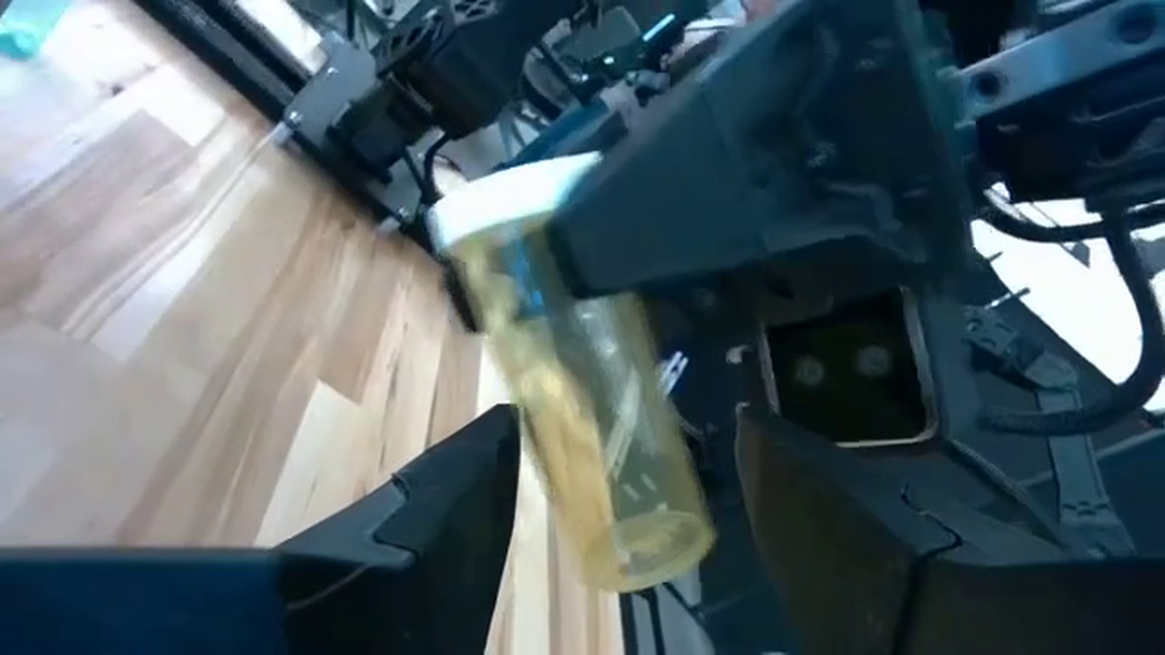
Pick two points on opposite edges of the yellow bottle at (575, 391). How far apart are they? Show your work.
Real size: about 7.7 cm
Edges: (507, 171), (636, 589)
Size in pixels = sqrt((636 - 507)^2 + (589 - 171)^2) = 437 px
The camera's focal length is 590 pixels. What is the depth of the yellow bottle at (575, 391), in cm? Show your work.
Distance from the camera = focal length * real size / size in pixels = 590 * 7.7 / 437 = 10.4 cm
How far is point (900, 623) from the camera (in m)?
0.062
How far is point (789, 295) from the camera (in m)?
0.140
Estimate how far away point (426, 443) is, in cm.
41.5
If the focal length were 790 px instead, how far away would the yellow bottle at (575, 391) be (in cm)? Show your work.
Distance from the camera = focal length * real size / size in pixels = 790 * 7.7 / 437 = 13.9 cm
